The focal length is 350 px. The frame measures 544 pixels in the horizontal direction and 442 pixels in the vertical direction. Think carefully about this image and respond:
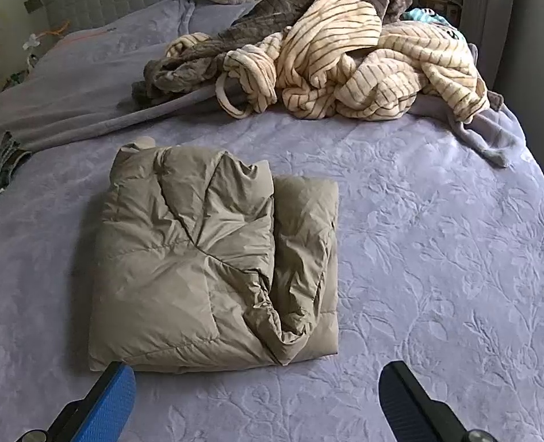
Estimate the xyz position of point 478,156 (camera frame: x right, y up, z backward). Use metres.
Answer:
(0.385, 0.133, -0.580)

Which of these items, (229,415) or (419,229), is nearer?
(229,415)

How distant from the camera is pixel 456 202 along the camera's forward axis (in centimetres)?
50.9

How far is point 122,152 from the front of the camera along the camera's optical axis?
50.1cm

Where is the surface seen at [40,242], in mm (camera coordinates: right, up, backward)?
(-418, -26, -546)

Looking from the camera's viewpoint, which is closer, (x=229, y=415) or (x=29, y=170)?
(x=229, y=415)

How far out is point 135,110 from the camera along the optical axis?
30.41 inches

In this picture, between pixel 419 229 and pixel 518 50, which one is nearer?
pixel 419 229

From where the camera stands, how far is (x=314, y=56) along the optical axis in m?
0.62

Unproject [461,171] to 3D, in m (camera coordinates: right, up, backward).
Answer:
(0.331, 0.097, -0.557)

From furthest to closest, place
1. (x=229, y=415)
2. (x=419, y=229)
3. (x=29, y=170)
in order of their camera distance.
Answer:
(x=29, y=170), (x=419, y=229), (x=229, y=415)

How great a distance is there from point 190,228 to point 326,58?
0.43 meters

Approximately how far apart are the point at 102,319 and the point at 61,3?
1.80 meters

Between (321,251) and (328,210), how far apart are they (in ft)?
0.18

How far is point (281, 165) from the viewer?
1.957 ft

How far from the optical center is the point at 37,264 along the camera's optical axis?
513 millimetres

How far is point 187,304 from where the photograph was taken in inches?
12.94

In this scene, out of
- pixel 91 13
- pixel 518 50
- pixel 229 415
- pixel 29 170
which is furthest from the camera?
pixel 91 13

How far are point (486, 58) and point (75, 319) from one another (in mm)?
1794

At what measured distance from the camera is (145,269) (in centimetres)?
36.4

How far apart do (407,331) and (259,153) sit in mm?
399

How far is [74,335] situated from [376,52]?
72.6 centimetres

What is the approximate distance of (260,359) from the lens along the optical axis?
0.30 metres
